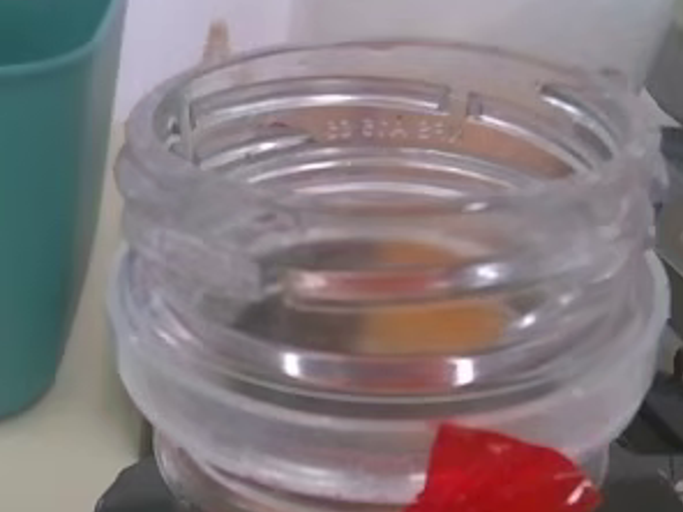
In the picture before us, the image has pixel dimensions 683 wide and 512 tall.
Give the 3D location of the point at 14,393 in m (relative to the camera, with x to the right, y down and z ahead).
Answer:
(-0.123, 0.051, 0.334)

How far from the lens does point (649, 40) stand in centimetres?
42.2

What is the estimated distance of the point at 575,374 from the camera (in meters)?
0.07

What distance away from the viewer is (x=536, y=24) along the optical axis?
37.7cm

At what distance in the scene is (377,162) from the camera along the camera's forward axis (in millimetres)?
88

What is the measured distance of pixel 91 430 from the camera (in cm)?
36.3

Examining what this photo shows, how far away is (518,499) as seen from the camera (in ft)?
0.20

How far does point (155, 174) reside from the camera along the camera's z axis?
6.8 centimetres

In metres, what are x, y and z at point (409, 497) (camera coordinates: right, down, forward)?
(0.005, 0.016, 0.062)

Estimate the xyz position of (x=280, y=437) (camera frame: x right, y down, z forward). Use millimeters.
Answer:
(-4, 13, 63)

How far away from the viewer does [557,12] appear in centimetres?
37.5

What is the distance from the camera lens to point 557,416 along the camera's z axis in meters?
0.07
